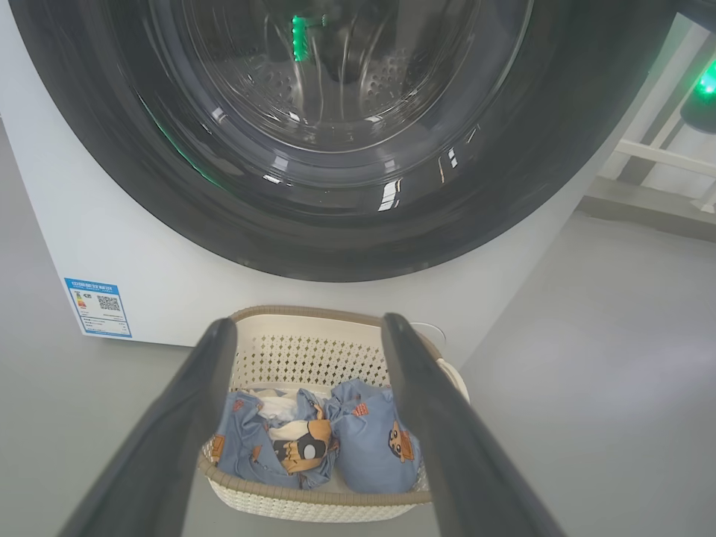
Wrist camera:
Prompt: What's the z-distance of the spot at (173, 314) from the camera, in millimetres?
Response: 477 millimetres

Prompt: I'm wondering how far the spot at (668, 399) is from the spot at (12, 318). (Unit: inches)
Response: 46.5 inches

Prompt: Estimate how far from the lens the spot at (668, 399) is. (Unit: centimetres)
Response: 73.8 centimetres

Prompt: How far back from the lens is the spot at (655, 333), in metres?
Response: 0.904 metres

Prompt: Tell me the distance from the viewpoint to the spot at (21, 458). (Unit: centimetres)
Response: 37.3 centimetres

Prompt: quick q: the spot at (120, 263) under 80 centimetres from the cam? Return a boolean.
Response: true

